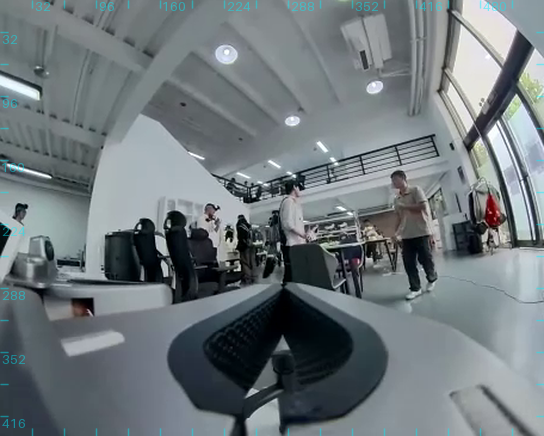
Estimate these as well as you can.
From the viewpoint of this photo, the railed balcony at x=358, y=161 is 5.4 metres away.
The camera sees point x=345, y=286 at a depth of 1.7 metres.
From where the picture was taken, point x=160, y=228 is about 3.2 metres away.
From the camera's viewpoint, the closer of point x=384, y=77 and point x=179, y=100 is point x=384, y=77.
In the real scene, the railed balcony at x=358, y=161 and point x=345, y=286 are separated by 5.0 metres, point to point.
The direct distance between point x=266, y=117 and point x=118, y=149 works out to 5.7 metres.
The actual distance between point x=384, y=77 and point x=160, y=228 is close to 6.5 metres.
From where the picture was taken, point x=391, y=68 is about 3.3 metres away.
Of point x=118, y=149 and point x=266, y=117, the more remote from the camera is point x=266, y=117.
